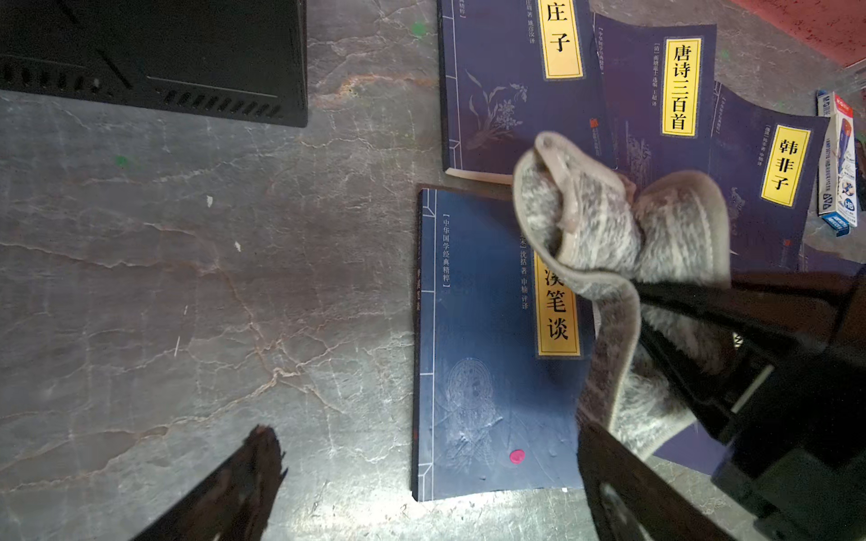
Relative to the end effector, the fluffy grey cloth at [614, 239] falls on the right.
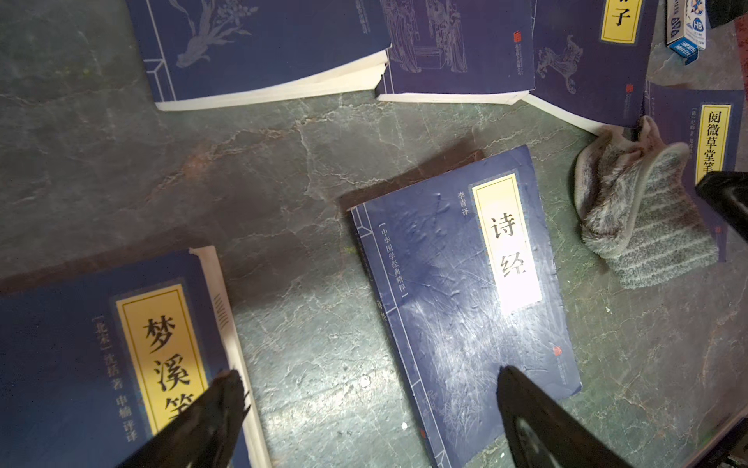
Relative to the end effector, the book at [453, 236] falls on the right.
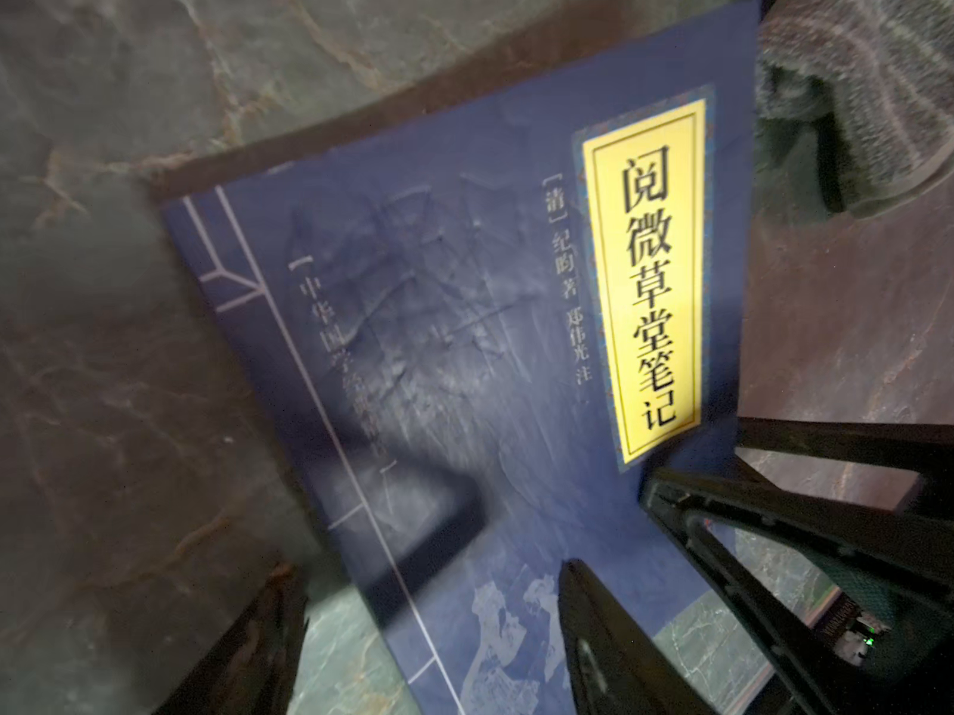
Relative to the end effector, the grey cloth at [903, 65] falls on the right.
